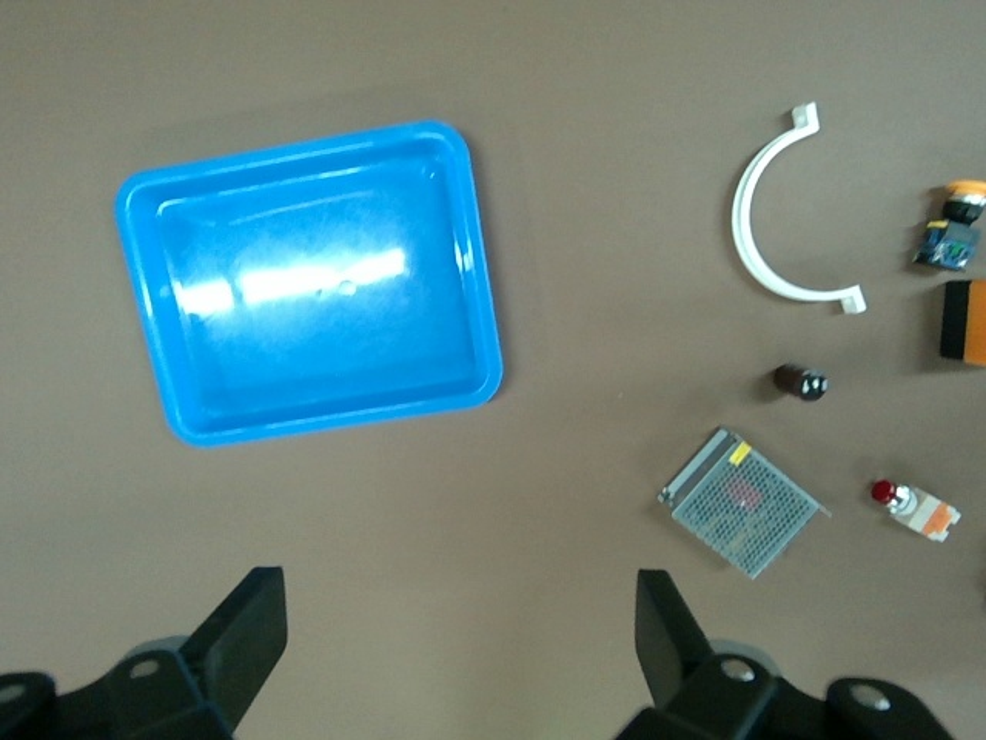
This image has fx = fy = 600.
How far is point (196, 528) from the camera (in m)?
0.63
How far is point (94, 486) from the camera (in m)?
0.62
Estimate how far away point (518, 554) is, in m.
0.63
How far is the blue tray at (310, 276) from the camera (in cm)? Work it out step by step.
True span ≈ 33.2 cm
Opposite edges: (141, 315), (484, 258)
Apparent span = √((484 − 141)² + (315 − 258)²) = 348 px
Depth = focal length × true span / apparent span = 600 × 33.2 / 348 = 57.2 cm
